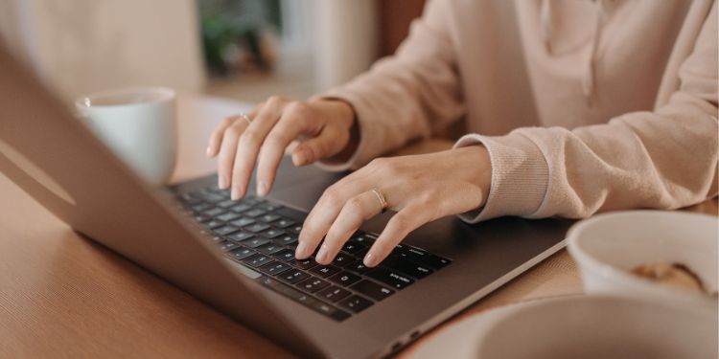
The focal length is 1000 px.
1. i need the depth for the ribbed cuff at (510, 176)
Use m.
0.856 m
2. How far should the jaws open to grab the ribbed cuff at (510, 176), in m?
0.084 m
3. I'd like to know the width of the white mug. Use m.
0.086 m
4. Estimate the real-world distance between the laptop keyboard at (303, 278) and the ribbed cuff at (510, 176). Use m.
0.209 m
